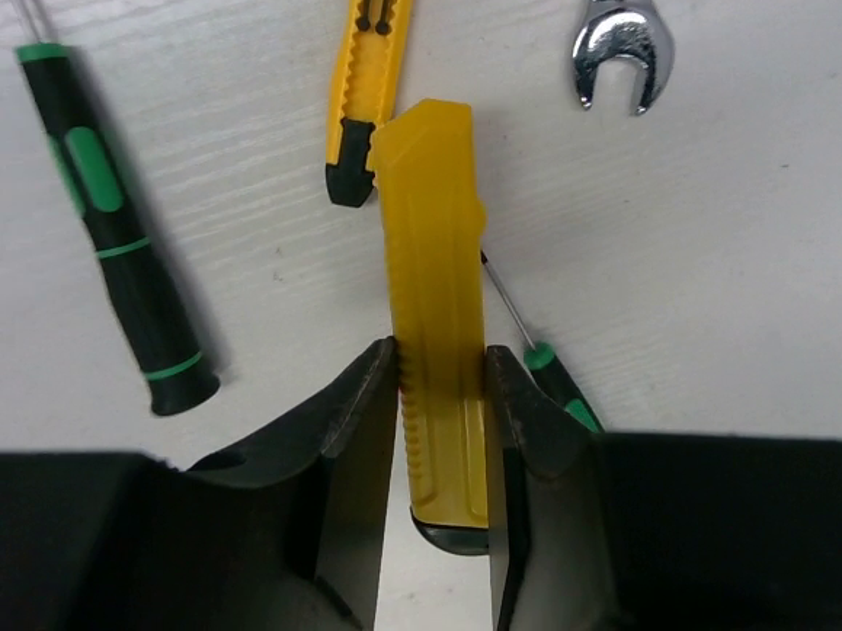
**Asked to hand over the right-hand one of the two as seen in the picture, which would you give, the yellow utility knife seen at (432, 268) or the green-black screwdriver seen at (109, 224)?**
the yellow utility knife

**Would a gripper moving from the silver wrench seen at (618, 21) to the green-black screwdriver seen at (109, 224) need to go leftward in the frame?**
yes

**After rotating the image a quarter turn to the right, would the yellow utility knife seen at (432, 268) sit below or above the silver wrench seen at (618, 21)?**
above

